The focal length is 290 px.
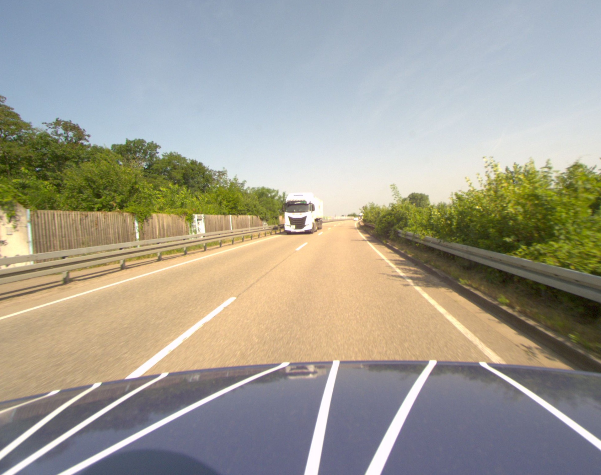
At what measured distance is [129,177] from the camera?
54.8 feet

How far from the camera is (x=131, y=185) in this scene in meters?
16.5

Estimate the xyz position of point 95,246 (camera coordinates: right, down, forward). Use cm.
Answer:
(-809, 31, 1274)

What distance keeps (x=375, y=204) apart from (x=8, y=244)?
3303cm

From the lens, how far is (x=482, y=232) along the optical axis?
227 inches

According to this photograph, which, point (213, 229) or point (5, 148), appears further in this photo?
point (5, 148)

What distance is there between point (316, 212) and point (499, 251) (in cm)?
2562

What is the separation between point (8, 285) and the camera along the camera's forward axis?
6869mm

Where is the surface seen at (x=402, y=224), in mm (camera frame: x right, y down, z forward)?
(5270, -661, 14004)

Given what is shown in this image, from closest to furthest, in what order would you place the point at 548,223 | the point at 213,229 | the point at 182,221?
the point at 548,223 → the point at 182,221 → the point at 213,229

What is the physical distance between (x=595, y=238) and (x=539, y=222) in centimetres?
75

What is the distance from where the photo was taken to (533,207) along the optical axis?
423 centimetres

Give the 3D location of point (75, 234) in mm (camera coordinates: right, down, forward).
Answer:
(-8261, -160, 11916)

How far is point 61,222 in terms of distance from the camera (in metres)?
11.3

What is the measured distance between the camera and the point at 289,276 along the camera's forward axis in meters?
8.35

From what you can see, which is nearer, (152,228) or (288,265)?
(288,265)

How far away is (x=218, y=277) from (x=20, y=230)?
6.39 meters

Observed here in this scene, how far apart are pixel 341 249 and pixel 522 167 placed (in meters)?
26.6

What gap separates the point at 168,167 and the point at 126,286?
53.3m

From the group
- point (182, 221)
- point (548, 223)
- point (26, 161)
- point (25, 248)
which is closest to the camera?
point (548, 223)

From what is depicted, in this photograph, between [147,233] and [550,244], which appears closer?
[550,244]

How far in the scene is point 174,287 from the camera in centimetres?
789

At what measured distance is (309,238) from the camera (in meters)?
21.8
